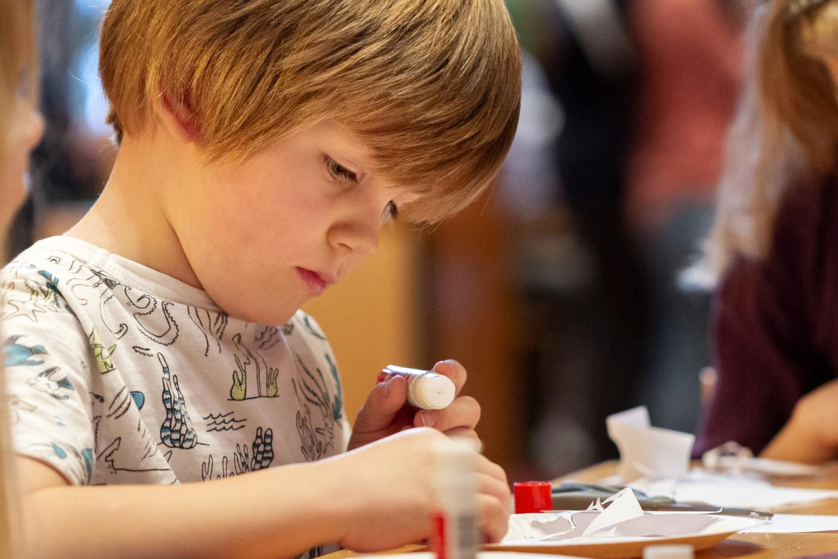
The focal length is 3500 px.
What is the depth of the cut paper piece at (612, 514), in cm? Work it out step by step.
Edges: (581, 536), (643, 512)
Real size ≈ 2.9 cm
Apparent size = √((643 − 581)² + (536 − 512)²) = 66 px
Distance = focal length × real size ÷ apparent size = 3500 × 2.9 ÷ 66 = 153.8 cm
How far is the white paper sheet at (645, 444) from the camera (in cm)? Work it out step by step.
Edges: (610, 438), (694, 438)
Real size ≈ 4.3 cm
Apparent size = 694 − 610 = 84 px
Distance = focal length × real size ÷ apparent size = 3500 × 4.3 ÷ 84 = 179.2 cm
